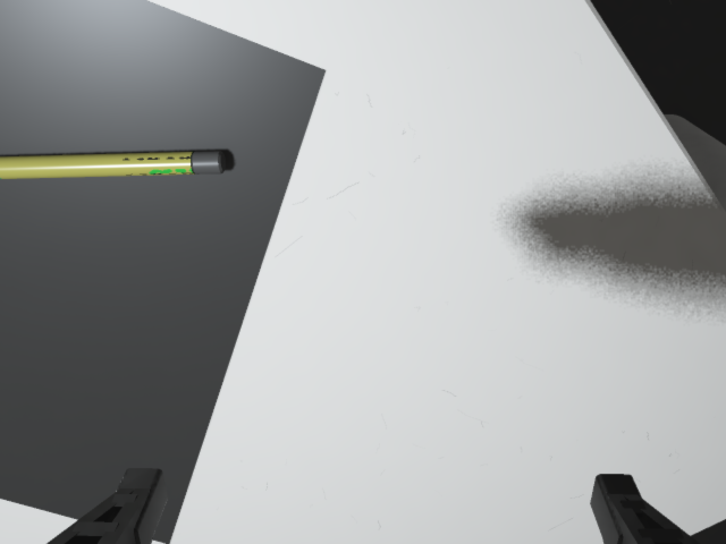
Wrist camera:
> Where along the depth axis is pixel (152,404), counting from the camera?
15.0 inches
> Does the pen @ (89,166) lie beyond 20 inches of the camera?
no
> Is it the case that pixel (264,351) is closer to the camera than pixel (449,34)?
no
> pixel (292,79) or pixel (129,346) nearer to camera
pixel (292,79)
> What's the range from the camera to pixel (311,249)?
13.0 inches
